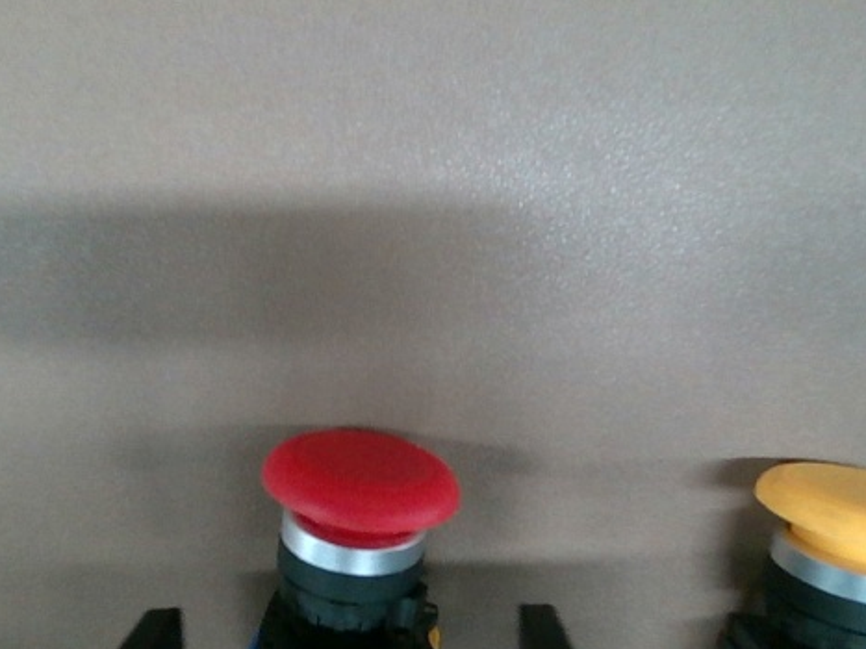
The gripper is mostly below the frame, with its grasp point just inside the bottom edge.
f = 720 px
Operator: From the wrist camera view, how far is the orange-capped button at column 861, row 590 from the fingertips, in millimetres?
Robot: 104 millimeters.
